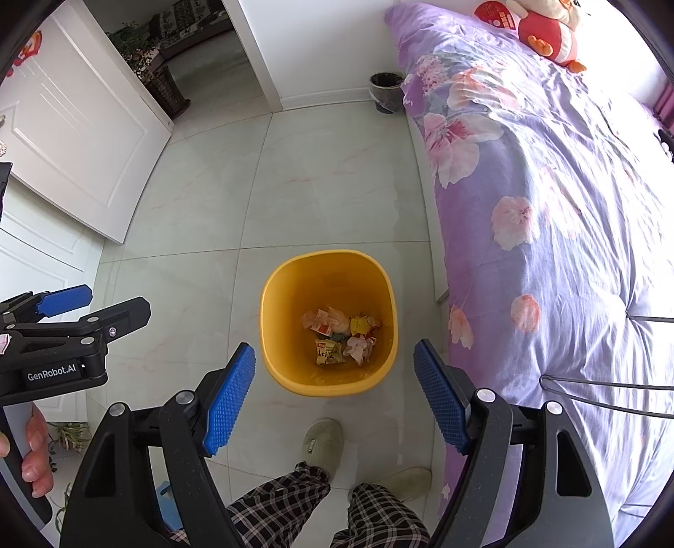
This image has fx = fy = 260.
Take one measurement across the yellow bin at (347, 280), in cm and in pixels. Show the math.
Physical size ≈ 22.3 cm
Edges: (323, 251), (333, 395)
Apparent size = √((333 − 323)² + (395 − 251)²) = 144 px
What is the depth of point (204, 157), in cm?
109.3
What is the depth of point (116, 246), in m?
1.037
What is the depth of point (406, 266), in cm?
77.6
